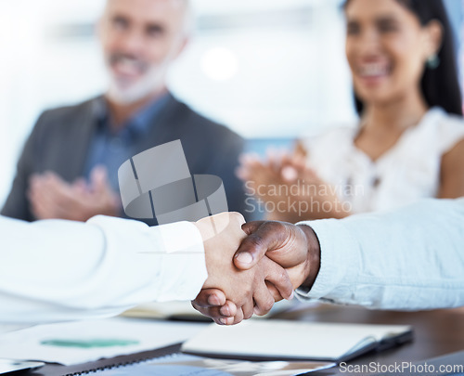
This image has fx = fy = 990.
Q1. Camera distance of the open notebook at (x=295, y=341)? No need to be exact. Answer in a sentence.
A1. That's 1182 millimetres.

Q2. How far is the spot at (x=133, y=283) to the open notebook at (x=295, y=341)? No need to be exact. Tell me briefly.
A2. Straight line: 272 millimetres.

Q3. From the camera, how far is the spot at (x=260, y=224)? No need to be exact. Tell me briefly.
A3. 1091 millimetres from the camera.

Q4. Depth to the spot at (x=223, y=299), please. No need to be exact. Tell me briefly.
A4. 1049 millimetres.

Q5. Find the distance between the spot at (x=289, y=287) and the camera. No need to be exact. Answer in a sentence.
A5. The depth is 1092 millimetres.

Q6. Work out how far the spot at (x=133, y=283) is from the camera's viewpoint. No need to be exact. Answer in a sentence.
A6. The depth is 991 millimetres.

